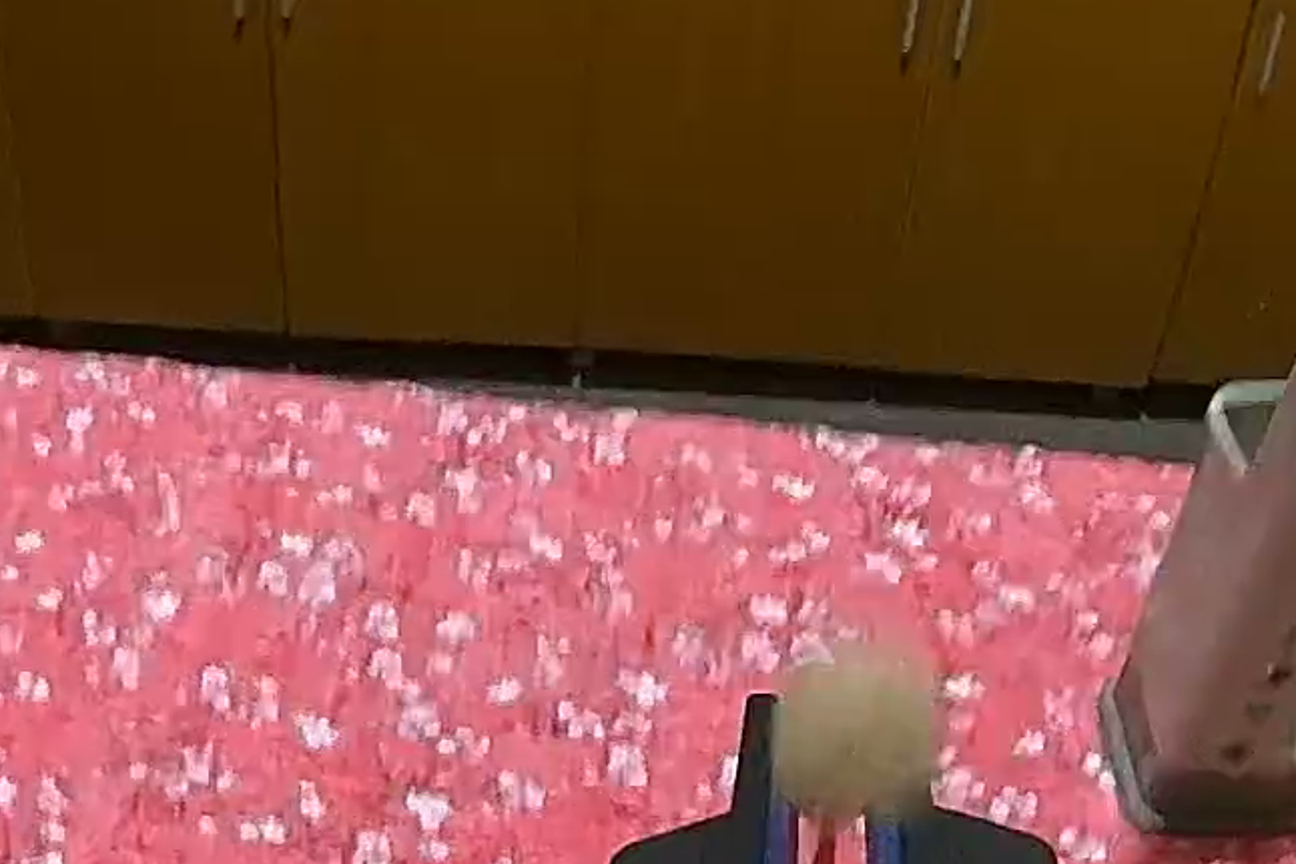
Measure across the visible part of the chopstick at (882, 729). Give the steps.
Real size ≈ 1.6 cm
Endpoints: (775, 729), (943, 729)
Size in the image = 943 - 775 = 168 px
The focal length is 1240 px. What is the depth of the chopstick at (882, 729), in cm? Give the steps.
Depth = focal length × real size / size in the image = 1240 × 1.6 / 168 = 11.8 cm
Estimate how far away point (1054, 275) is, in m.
1.52
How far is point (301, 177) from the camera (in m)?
1.34
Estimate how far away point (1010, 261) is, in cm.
150.1
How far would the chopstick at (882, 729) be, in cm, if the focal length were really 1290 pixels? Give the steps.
Depth = focal length × real size / size in the image = 1290 × 1.6 / 168 = 12.3 cm
